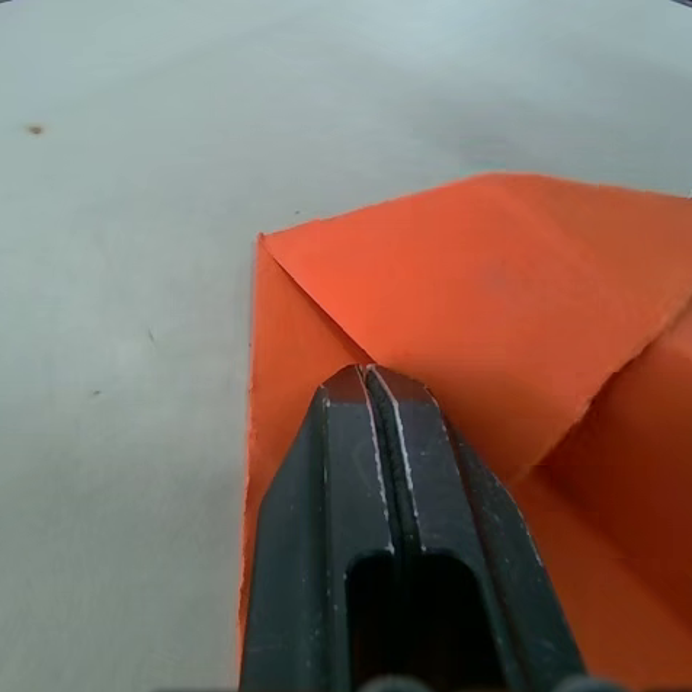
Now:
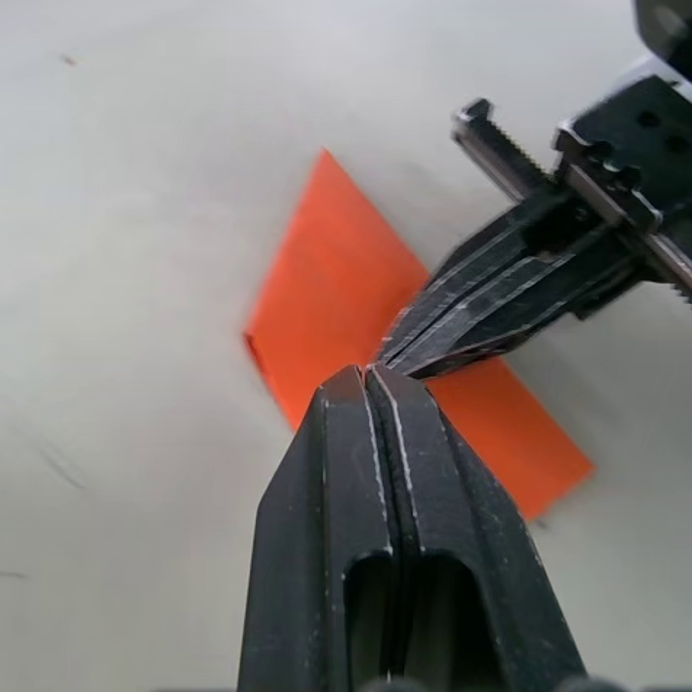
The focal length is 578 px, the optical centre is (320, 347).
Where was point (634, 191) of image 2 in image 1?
out of view
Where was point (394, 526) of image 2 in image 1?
on the gripper
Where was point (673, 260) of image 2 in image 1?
out of view
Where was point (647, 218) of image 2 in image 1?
out of view
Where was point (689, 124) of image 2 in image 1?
out of view
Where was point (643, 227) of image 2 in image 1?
out of view
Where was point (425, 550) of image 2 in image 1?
on the gripper
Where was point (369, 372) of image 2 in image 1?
on the gripper
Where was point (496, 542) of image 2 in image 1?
on the gripper
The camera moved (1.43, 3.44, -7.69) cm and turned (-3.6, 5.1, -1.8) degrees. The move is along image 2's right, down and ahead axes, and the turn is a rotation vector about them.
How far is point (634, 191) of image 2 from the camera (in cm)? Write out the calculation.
In image 1: out of view, so can't triangulate
Depth: about 13.9 cm
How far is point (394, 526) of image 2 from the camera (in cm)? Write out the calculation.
In image 1: it moves with the camera, so can't triangulate
Depth: about 6.1 cm
